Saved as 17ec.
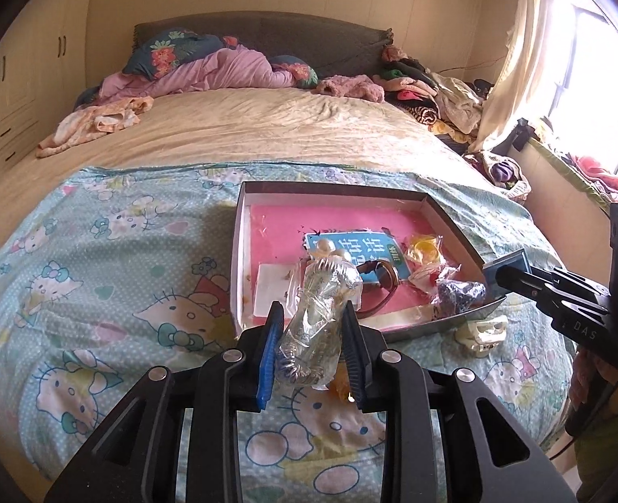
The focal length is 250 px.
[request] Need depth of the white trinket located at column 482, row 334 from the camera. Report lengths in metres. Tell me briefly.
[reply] Depth: 0.216 m.
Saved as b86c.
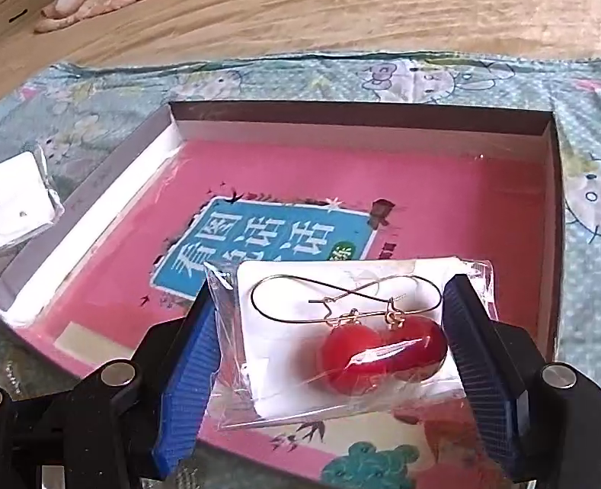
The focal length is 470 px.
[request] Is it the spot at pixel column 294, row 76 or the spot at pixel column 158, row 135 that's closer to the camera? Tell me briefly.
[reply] Looks like the spot at pixel column 158, row 135.
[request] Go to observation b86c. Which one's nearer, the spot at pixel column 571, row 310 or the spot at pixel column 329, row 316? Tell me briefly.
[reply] The spot at pixel column 329, row 316 is nearer.
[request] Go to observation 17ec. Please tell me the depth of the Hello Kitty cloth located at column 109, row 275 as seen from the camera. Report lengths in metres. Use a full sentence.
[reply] The camera is 0.216 m from the Hello Kitty cloth located at column 109, row 275.
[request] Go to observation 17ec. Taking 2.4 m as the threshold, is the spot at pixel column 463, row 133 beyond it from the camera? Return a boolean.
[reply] False
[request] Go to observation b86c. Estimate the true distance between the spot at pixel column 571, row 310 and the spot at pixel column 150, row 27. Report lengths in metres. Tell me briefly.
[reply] About 0.731 m apart.
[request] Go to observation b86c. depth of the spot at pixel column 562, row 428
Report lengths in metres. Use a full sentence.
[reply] The camera is 0.060 m from the spot at pixel column 562, row 428.
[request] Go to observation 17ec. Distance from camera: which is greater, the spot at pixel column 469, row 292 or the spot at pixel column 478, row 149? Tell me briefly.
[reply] The spot at pixel column 478, row 149.
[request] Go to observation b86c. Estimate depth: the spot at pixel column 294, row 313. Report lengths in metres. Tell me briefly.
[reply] The depth is 0.114 m.
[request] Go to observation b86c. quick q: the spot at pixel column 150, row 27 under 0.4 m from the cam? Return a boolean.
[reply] False
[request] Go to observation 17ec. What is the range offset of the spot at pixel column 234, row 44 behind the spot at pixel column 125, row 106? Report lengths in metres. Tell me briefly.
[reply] Just about 0.532 m.
